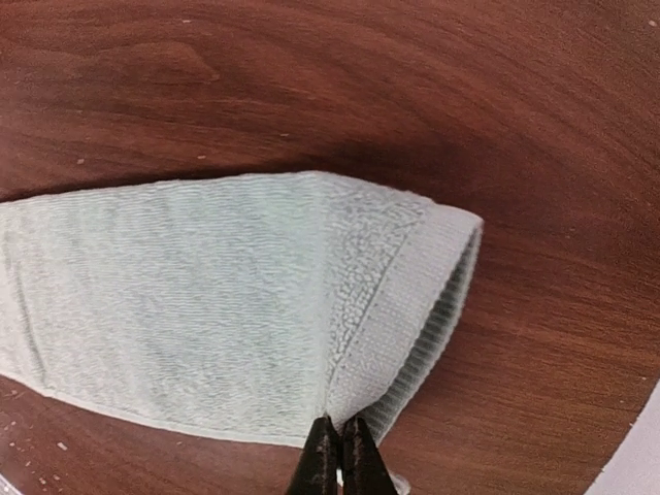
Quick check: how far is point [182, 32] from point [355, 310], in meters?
0.149 m
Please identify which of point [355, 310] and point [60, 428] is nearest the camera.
point [355, 310]
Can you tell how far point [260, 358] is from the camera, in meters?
0.148 m
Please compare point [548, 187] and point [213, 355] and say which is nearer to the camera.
point [548, 187]
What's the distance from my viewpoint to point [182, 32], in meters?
0.135 m
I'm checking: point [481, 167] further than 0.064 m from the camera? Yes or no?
yes
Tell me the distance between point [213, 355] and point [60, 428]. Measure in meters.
0.180 m
